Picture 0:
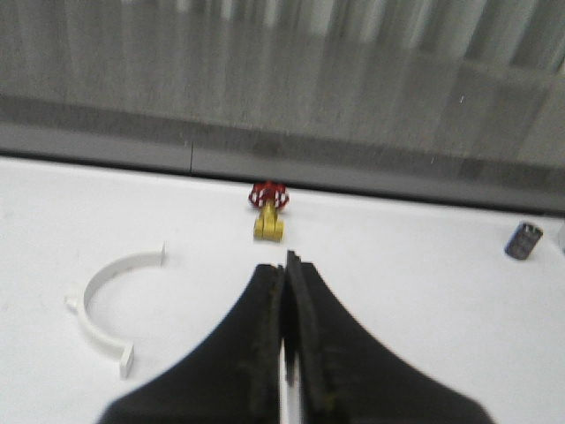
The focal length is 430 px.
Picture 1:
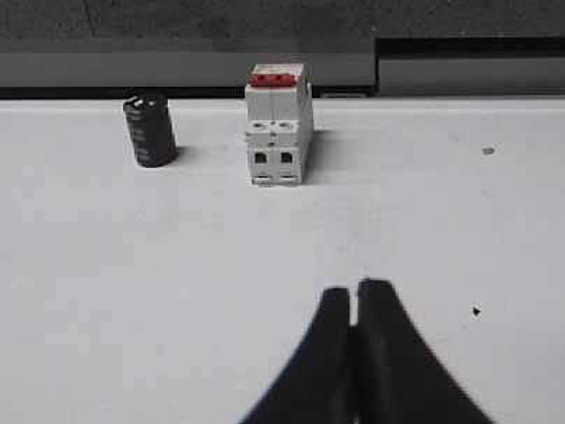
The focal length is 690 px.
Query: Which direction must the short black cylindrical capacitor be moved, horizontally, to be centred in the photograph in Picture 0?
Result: left
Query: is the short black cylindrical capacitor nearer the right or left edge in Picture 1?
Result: left
